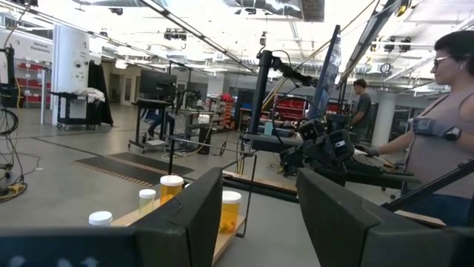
Which way and how far, horizontally and vertically, to line the fingers up with the white cap at (101, 217)? (Unit: centimetres)
Answer:
Slide 22.2 centimeters left and 18.5 centimeters down.
How far forward must the end effector still travel before its fingertips come level with the white cap at (101, 217)? (Unit: centimetres)
Answer:
About 20.1 centimeters along the axis.
